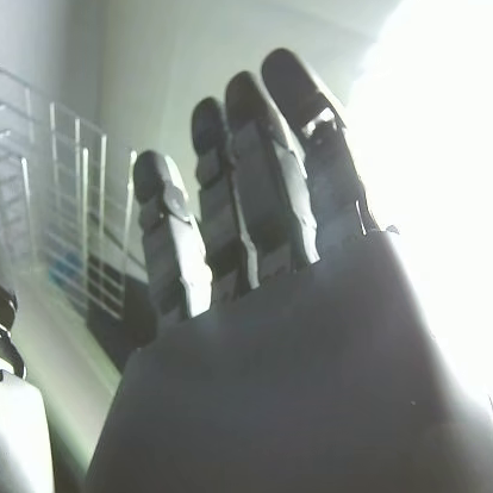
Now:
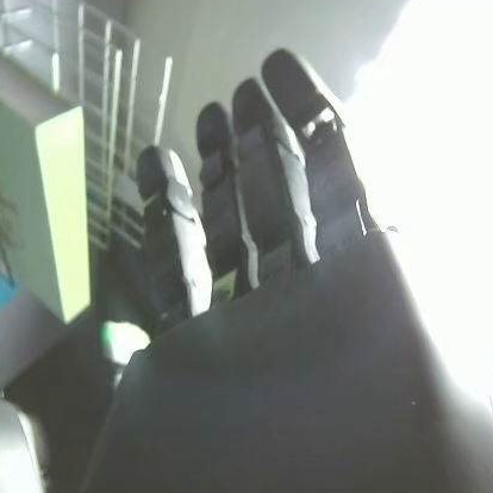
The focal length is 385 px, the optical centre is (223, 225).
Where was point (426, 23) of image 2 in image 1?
[379, 99]
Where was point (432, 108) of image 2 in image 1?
[393, 174]
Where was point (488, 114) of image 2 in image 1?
[447, 177]
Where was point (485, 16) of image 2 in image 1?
[432, 92]
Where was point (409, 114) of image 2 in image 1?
[372, 179]
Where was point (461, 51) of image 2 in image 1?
[414, 123]
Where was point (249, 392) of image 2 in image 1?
on the gripper
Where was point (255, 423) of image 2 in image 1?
on the gripper
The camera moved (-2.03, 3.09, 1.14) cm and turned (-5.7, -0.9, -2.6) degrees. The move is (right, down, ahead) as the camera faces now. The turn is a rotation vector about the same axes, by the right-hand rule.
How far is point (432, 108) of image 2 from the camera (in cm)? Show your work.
Same point in image 1: (393, 174)
Lens distortion: small
With the camera's turn undone = (393, 174) rotated by (5.7, 0.9, 2.6) degrees = (406, 142)
Shift in y = 142 - 108 = 34 px
Pixels from centre = 142 - 225 = -83 px
Depth = (focal length * move down - pixels from centre * move ahead) / shift = (385 * 3.09 - (-83) * 1.14) / 34 = (1189.65 - (-94.62)) / 34 = 1284.27 / 34 = 37.8 cm
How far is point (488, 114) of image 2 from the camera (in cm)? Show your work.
Same point in image 1: (447, 177)
Lens distortion: small
With the camera's turn undone = (447, 177) rotated by (5.7, 0.9, 2.6) degrees = (462, 148)
Shift in y = 148 - 114 = 34 px
Pixels from centre = 148 - 225 = -77 px
Depth = (focal length * move down - pixels from centre * move ahead) / shift = (385 * 3.09 - (-77) * 1.14) / 34 = (1189.65 - (-87.78)) / 34 = 1277.43 / 34 = 37.6 cm
